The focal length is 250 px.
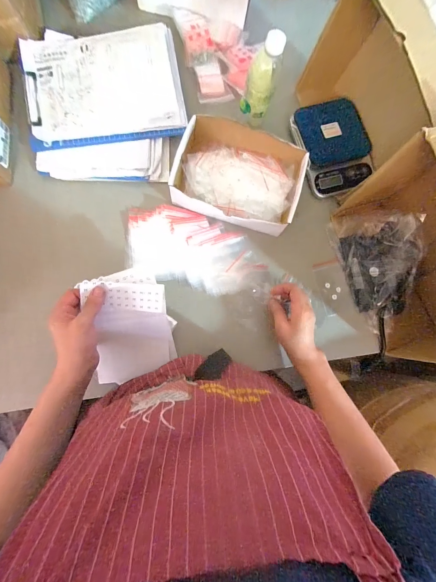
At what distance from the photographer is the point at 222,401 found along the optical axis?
277 millimetres

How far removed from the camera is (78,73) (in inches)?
19.95

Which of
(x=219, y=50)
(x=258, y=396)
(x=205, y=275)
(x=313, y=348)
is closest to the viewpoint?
(x=258, y=396)

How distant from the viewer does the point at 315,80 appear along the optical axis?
562 millimetres

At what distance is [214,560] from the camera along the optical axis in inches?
5.87

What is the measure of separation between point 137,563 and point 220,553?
49 millimetres

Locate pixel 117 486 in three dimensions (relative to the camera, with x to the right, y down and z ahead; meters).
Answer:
(-0.075, 0.145, 0.188)

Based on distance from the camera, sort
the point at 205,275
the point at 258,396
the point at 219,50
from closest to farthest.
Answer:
the point at 258,396 → the point at 205,275 → the point at 219,50

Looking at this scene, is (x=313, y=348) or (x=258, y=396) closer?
(x=258, y=396)

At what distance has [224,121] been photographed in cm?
50.3

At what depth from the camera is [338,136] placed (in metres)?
0.544

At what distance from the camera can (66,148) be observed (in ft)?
1.629

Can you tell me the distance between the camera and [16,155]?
1.608ft

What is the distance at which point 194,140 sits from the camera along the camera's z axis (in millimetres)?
521

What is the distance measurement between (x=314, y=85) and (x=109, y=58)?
436mm

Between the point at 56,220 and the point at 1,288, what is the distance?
0.525 feet

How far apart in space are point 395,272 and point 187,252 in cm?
38.4

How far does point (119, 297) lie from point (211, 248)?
0.198 metres

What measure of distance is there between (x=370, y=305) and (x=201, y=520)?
0.452 meters

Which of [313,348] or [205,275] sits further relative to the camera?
[205,275]

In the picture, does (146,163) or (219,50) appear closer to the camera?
(146,163)

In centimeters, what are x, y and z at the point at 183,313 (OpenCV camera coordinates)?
(-6.7, 4.4, 49.2)

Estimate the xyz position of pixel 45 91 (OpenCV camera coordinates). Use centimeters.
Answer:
(-33.9, -39.3, 49.9)
